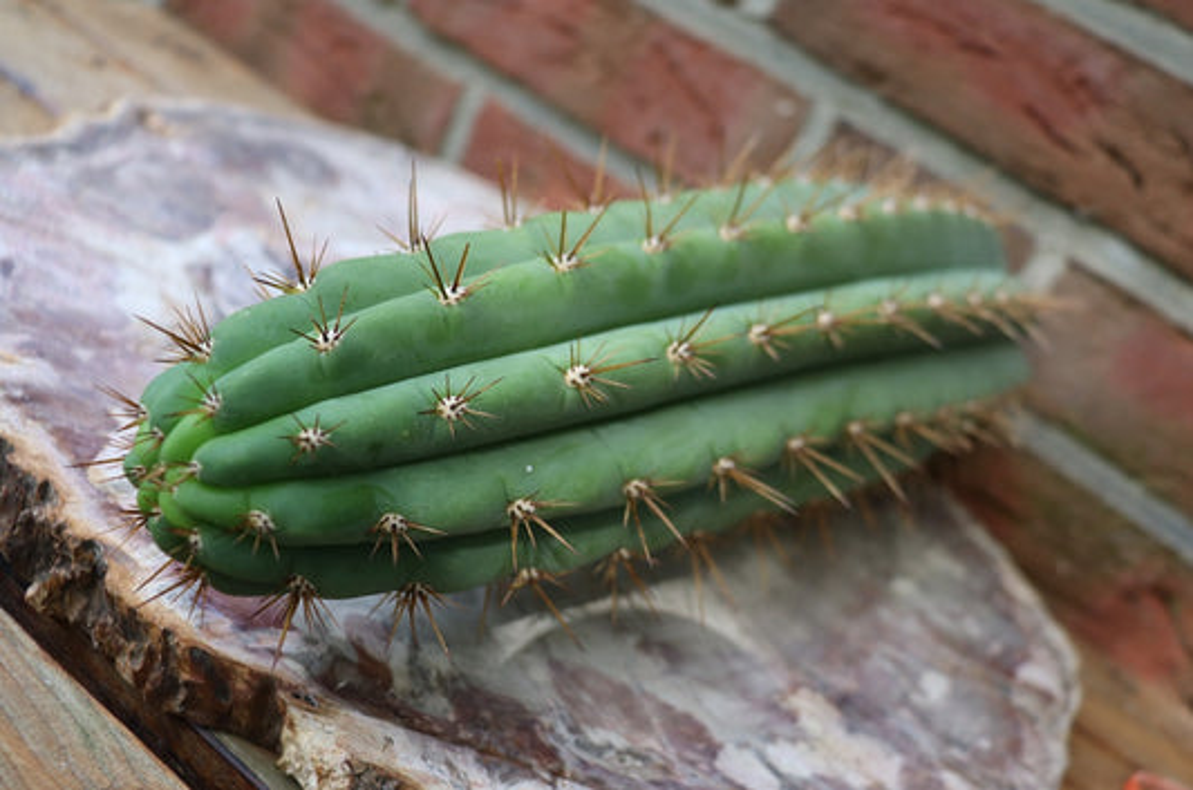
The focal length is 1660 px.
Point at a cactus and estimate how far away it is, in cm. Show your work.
Location: (574, 388)
Opposite edges: (130, 475), (1037, 301)
Size in pixels = √((1037 - 130)² + (475 - 301)²) = 924 px
True size ≈ 28.0 cm
Depth = focal length · true size / size in pixels = 1660 · 28.0 / 924 = 50.3 cm
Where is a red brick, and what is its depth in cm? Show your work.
Location: (921, 180)
Opposite edges: (829, 137), (1035, 245)
Size in pixels = √((1035 - 829)² + (245 - 137)²) = 233 px
True size ≈ 10.5 cm
Depth = focal length · true size / size in pixels = 1660 · 10.5 / 233 = 74.8 cm
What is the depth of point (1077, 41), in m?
0.70
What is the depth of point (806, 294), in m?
0.58
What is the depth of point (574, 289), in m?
0.50
